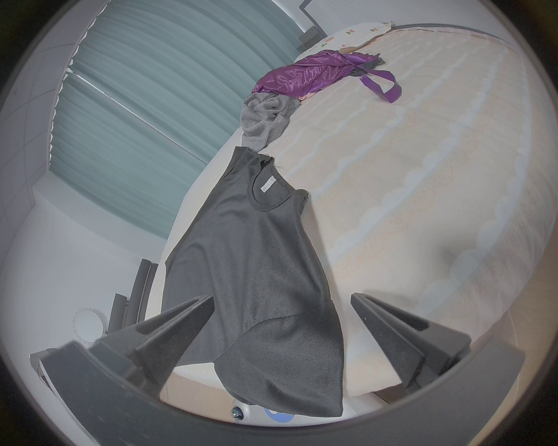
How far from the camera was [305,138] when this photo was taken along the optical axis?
0.850ft

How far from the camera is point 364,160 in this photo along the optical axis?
0.490 ft

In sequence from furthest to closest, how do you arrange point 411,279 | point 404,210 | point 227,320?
1. point 227,320
2. point 404,210
3. point 411,279

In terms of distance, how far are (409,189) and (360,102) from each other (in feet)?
0.668

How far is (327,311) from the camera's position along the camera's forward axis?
9.9cm

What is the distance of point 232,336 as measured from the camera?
0.153m

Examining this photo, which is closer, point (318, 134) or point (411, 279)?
point (411, 279)

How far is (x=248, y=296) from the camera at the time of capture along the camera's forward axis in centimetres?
16.7

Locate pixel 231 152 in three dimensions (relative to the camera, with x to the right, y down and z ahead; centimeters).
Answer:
(-23.6, -35.1, 69.0)

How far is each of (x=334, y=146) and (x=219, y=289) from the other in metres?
0.277

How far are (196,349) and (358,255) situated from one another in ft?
0.943

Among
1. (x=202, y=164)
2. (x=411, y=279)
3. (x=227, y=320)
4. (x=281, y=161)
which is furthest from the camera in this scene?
(x=202, y=164)

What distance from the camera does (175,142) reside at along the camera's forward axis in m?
1.309

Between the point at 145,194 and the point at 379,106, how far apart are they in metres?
2.469

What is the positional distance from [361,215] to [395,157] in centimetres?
7.4

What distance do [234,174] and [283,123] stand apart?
192 mm

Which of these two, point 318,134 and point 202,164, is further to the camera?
point 202,164

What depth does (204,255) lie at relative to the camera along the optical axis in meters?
0.318

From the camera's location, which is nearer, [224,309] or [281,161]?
[224,309]

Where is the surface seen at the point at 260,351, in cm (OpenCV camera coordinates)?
(-1.8, 12.4, 11.7)

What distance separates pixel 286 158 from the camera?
268mm

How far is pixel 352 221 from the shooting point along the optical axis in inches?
5.15

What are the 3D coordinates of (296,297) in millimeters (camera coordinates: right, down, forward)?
(16, 65, 123)
